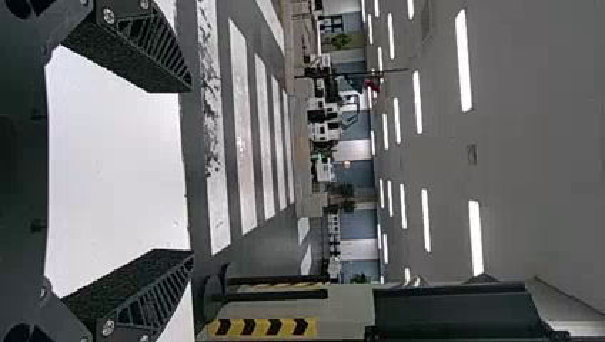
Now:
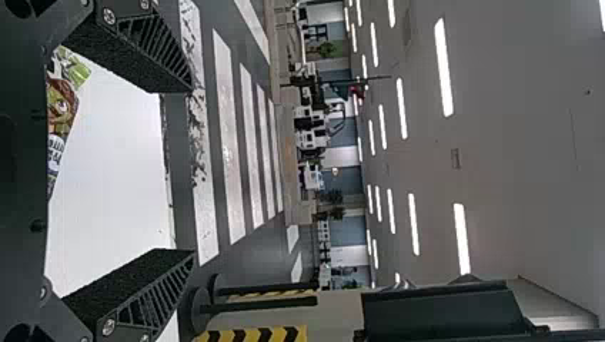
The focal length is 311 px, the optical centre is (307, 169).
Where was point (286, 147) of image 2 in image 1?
[298, 139]
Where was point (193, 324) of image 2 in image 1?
[204, 312]
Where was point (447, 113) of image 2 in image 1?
[465, 108]
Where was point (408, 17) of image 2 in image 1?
[428, 9]
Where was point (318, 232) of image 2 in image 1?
[329, 225]
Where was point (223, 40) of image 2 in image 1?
[238, 29]
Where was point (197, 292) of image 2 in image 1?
[209, 281]
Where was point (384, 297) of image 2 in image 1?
[398, 293]
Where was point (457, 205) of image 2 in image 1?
[472, 203]
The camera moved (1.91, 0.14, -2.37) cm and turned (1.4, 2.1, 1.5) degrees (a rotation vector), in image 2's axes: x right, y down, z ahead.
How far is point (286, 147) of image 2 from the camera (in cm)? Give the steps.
In image 1: (298, 139)
Lens distortion: small
Without the rotation = (298, 139) rotated by (-1.4, -2.1, -1.5) degrees = (286, 147)
Shift in x = 286 - 286 = 0 px, too small to triangulate
Estimated depth ≈ 734.7 cm
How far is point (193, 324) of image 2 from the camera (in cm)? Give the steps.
In image 1: (204, 312)
Lens distortion: small
Without the rotation = (204, 312) rotated by (-1.4, -2.1, -1.5) degrees = (194, 326)
Shift in y = 326 - 324 = 2 px, too small to triangulate
Estimated depth ≈ 212.3 cm
